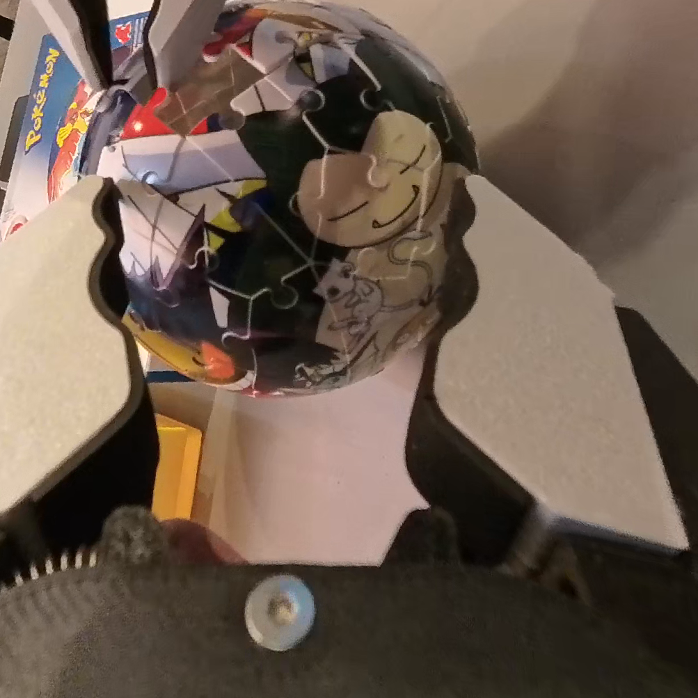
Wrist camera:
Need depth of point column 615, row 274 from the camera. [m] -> 0.188 m
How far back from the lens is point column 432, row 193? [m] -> 0.137 m
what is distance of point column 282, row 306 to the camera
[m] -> 0.133 m
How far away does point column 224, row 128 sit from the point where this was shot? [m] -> 0.118 m
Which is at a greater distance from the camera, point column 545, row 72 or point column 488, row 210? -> point column 545, row 72
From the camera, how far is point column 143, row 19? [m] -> 0.294 m
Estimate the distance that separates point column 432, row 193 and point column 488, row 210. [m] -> 0.031 m
